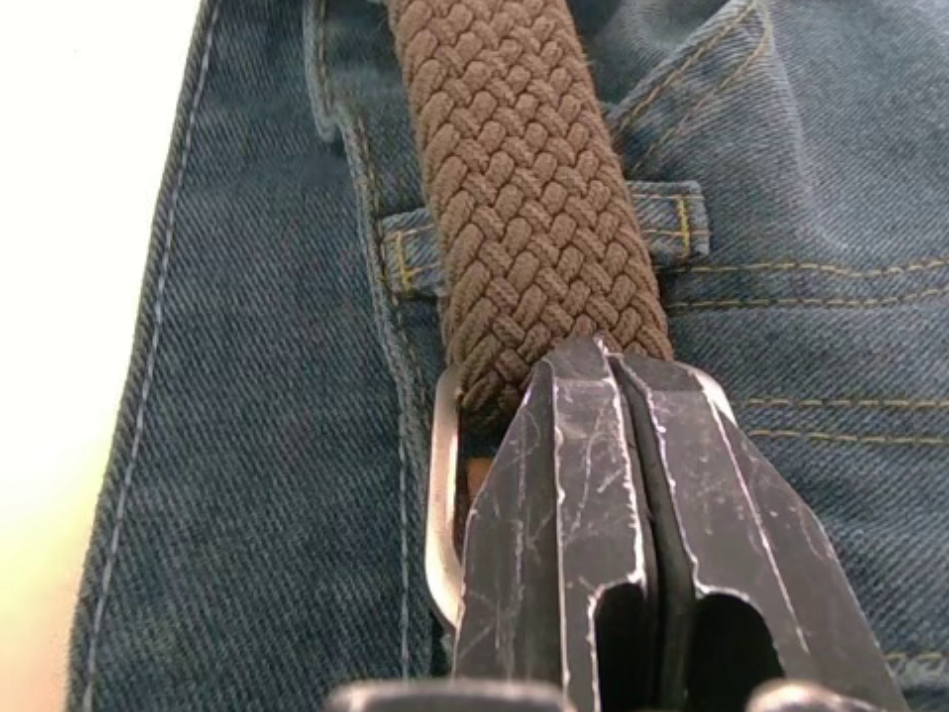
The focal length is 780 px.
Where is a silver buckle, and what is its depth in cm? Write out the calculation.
Pixel: (442, 490)
Opposite edges: (441, 375), (444, 625)
Span in the image = sqrt((444 - 441)^2 + (625 - 375)^2) = 250 px
Actual span ≈ 3.0 cm
Depth = focal length * actual span / span in the image = 780 * 3.0 / 250 = 9.4 cm
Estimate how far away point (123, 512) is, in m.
0.104
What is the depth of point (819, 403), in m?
0.113
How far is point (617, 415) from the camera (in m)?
0.072
